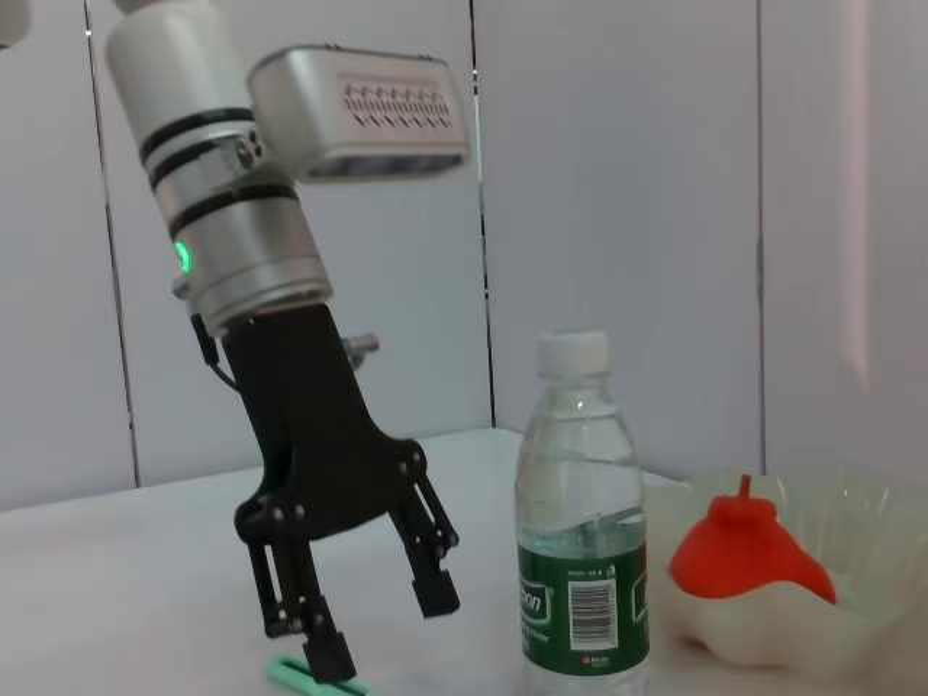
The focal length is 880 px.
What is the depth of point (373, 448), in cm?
36.8
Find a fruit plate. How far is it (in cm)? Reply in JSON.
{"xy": [862, 528], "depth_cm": 54.3}
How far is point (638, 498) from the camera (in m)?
0.40
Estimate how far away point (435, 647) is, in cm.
48.9
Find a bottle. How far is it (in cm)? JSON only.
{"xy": [577, 479], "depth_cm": 38.6}
